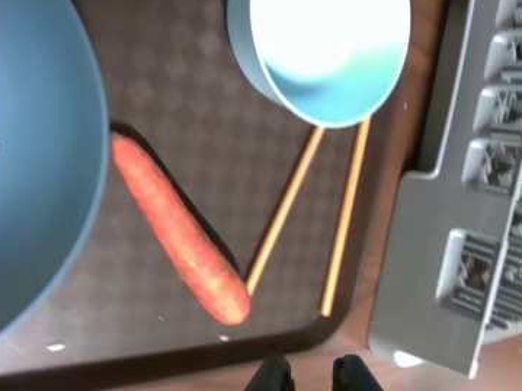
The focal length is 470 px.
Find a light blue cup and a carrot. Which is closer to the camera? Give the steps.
Light blue cup: pixel (317, 9), depth ≈ 30.2 cm
Carrot: pixel (211, 276), depth ≈ 27.2 cm
Comparison: 27.2 < 30.2
Closer: carrot
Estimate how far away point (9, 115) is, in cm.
20.7
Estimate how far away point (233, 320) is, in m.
0.291
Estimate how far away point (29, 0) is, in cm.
17.9
